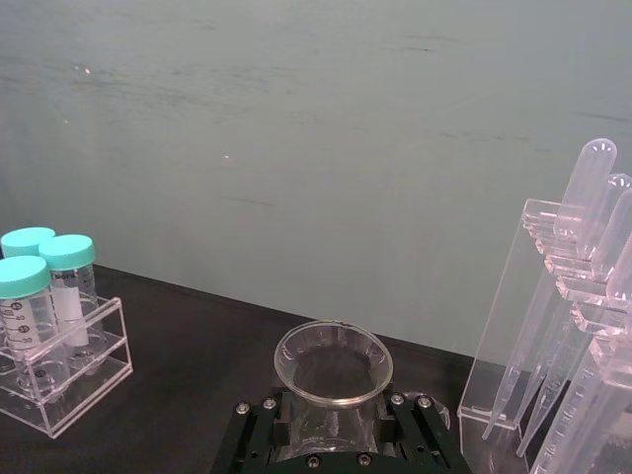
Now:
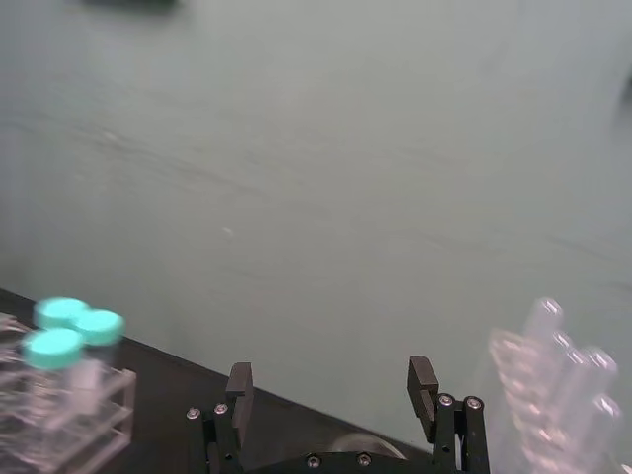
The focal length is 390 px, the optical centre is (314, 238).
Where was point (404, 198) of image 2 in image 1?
[413, 92]
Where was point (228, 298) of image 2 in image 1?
[239, 229]
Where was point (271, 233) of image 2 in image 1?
[272, 154]
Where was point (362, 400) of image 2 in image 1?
[388, 316]
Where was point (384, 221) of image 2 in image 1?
[393, 122]
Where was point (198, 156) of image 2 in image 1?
[182, 78]
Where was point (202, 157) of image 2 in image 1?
[186, 79]
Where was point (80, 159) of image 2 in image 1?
[61, 102]
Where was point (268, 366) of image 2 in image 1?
[289, 293]
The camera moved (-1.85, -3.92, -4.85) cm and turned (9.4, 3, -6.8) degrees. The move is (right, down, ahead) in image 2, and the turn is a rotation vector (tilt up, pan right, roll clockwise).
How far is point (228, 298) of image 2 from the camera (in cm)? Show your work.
Match in image 1: (239, 229)
Lens distortion: small
Corrected for the turn = (239, 229) rotated by (-9.4, -3, 6.8) degrees = (215, 283)
Shift in y = 283 − 298 = -15 px
Pixels from centre = 283 − 238 = 45 px
Depth = (focal length × move down − pixels from centre × move ahead) ÷ shift = (390 × (-3.92) − 45 × (-4.85)) ÷ (-15) = (-1528.8 − (-218.25)) ÷ (-15) = -1310.55 ÷ (-15) = 87.4 cm
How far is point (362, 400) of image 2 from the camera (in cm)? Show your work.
Match in image 1: (388, 316)
Lens distortion: small
Corrected for the turn = (388, 316) rotated by (-9.4, -3, 6.8) degrees = (356, 392)
Shift in y = 392 − 400 = -8 px, too small to triangulate
Depth by eye ≈ 84.9 cm
